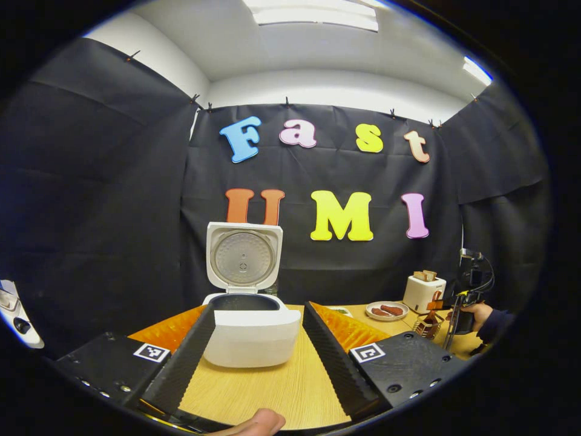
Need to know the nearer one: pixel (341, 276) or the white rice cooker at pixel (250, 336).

The white rice cooker at pixel (250, 336) is the nearer one.

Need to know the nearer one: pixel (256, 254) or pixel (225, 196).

Pixel (256, 254) is the nearer one.

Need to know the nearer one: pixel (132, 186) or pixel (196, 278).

Pixel (132, 186) is the nearer one.

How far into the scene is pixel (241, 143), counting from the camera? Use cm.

Approximately 104.0 centimetres.

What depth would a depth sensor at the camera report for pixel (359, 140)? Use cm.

Its depth is about 102.7 centimetres.

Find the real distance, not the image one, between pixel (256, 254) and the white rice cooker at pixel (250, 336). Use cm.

Around 30.6 centimetres.

